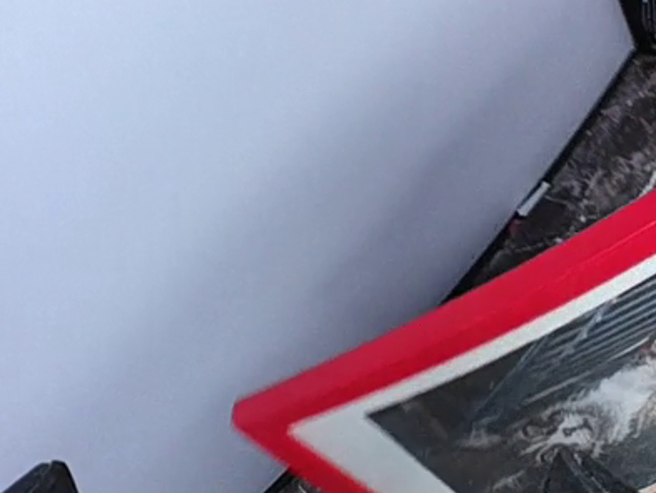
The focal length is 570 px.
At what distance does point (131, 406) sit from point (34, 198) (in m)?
0.26

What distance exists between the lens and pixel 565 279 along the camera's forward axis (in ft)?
0.87

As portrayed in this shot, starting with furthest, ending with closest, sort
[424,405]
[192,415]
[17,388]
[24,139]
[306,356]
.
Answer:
[306,356] → [192,415] → [17,388] → [24,139] → [424,405]

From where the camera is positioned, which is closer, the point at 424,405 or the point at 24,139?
the point at 424,405

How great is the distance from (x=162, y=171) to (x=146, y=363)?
8.33 inches

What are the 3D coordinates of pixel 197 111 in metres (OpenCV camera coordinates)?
(-0.127, -0.131, 0.539)

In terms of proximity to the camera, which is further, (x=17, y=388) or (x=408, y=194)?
(x=408, y=194)

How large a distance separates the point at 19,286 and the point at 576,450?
19.85 inches

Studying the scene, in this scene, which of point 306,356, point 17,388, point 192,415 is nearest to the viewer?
point 17,388

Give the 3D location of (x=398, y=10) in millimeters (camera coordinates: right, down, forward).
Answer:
(82, -267, 612)

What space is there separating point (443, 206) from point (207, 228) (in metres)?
0.31

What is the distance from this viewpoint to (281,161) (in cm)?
59.9

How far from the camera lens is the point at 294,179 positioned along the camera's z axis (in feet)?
2.02

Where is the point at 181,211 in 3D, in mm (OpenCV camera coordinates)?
(-148, -34, 562)

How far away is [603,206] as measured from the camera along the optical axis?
68.6cm

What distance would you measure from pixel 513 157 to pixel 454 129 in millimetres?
121

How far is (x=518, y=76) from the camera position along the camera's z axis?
28.71 inches

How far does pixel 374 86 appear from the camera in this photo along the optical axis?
62.7cm

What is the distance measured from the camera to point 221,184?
57.5 centimetres

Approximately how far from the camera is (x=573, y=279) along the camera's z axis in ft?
0.87

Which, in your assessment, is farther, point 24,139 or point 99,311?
point 99,311

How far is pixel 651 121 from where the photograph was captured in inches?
28.03

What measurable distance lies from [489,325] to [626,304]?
0.252 feet
